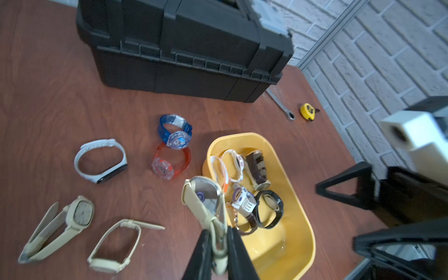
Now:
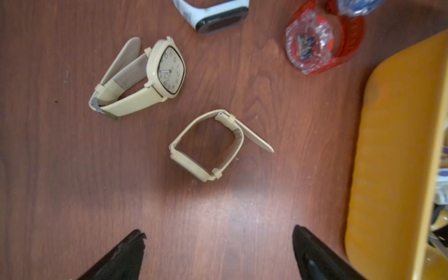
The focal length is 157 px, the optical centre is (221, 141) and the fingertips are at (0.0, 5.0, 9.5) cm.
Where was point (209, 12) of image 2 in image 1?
[104, 174]
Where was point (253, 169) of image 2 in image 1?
[156, 245]
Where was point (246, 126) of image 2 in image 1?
[142, 222]
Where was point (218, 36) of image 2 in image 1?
[112, 180]
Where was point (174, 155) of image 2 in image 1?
[92, 263]
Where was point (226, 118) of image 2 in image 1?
[126, 223]
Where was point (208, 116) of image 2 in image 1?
[114, 228]
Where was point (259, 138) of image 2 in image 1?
[153, 225]
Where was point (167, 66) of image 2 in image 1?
[80, 211]
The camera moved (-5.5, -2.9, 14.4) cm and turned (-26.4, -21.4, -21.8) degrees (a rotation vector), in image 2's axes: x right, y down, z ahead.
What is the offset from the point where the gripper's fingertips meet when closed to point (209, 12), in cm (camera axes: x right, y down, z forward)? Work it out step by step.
Match in image 1: (104, 174)
Lens distortion: small, but non-square pixels can throw off triangulation
Estimated depth ≈ 11.8 cm
Right of the camera ≈ -0.9 cm
Down from the camera ≈ -9.1 cm
From the fingertips = (right, down, depth) - fingertips = (-0.9, -9.1, 11.8) - (0.0, 5.0, 9.5) = (-0.9, -14.1, 2.3) cm
Between the fingers? no
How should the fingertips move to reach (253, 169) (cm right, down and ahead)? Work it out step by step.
Match in image 1: (156, 245)
Lens distortion: small
Corrected for the turn = (156, 245) rotated by (26.4, 21.4, 21.8) degrees = (208, 143)
Disparity in x = 208 - 253 = -45 px
Pixels from centre = 208 - 221 = -13 px
Depth = (focal length * move right - pixels from centre * move ahead) / disparity = (157 * (-5.5) - (-13) * 14.4) / (-45) = (-863.5 - (-187.2)) / (-45) = -676.3 / (-45) = 15.0 cm
Right of the camera ≈ 3.1 cm
Down from the camera ≈ 2.4 cm
From the fingertips = (right, down, depth) - fingertips = (3.1, 2.4, 15.0) - (0.0, 5.0, 9.5) = (3.1, -2.6, 5.5) cm
Between the fingers? no
